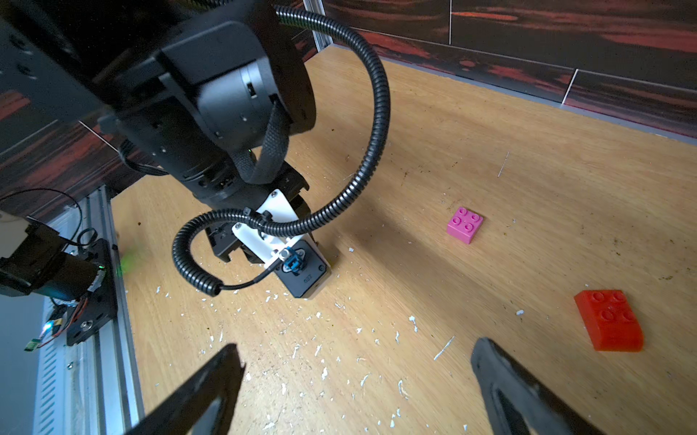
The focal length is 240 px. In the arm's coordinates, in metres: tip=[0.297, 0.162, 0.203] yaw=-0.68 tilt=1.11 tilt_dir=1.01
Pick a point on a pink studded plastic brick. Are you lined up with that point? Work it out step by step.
Pink studded plastic brick: at (465, 222)
Where the gripper would land, going straight down: (395, 388)
Error right in the image ≈ 0.105 m
Error up in the image ≈ 0.160 m
Image right, in the arm's axes = (cos(yaw), sin(yaw)) = (cos(-0.68), sin(-0.68)) = (0.778, -0.629)
Image up, in the arm's axes = (-sin(yaw), cos(yaw)) = (0.629, 0.778)
Move = error right × image right + error up × image up = 0.105 × (0.778, -0.629) + 0.160 × (0.629, 0.778) = (0.182, 0.058) m
New position = tip + move = (0.297, 0.162) + (0.182, 0.058) = (0.479, 0.220) m
Distance to move = √(0.182² + 0.058²) = 0.191 m
Lined up (within 0.02 m)? 0.191 ≥ 0.02, so no
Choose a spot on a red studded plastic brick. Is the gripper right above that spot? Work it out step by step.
Red studded plastic brick: at (608, 316)
Where the gripper would land, going straight down: (395, 388)
Error right in the image ≈ 0.199 m
Error up in the image ≈ 0.049 m
Image right, in the arm's axes = (cos(yaw), sin(yaw)) = (cos(-0.68), sin(-0.68)) = (0.778, -0.629)
Image up, in the arm's axes = (-sin(yaw), cos(yaw)) = (0.629, 0.778)
Move = error right × image right + error up × image up = 0.199 × (0.778, -0.629) + 0.049 × (0.629, 0.778) = (0.186, -0.087) m
New position = tip + move = (0.297, 0.162) + (0.186, -0.087) = (0.483, 0.075) m
Distance to move = √(0.186² + (-0.087)²) = 0.205 m
Lined up (within 0.02 m)? 0.205 ≥ 0.02, so no
